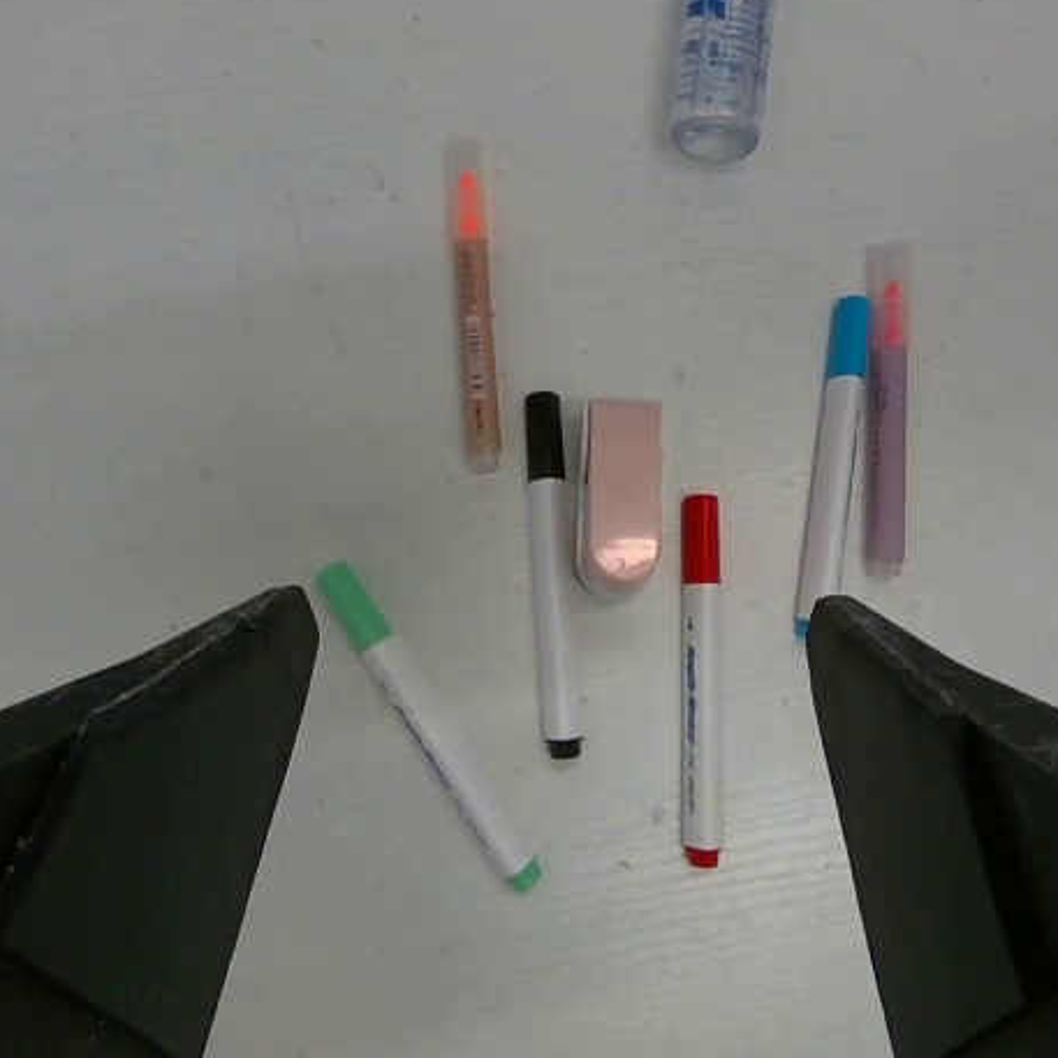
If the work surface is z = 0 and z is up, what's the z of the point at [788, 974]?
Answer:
0.0 centimetres.
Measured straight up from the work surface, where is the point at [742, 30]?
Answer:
2.9 centimetres.
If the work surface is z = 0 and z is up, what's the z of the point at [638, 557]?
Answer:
4.0 centimetres.
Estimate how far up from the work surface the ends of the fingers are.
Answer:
16.2 centimetres.
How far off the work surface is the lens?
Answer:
31.2 centimetres.
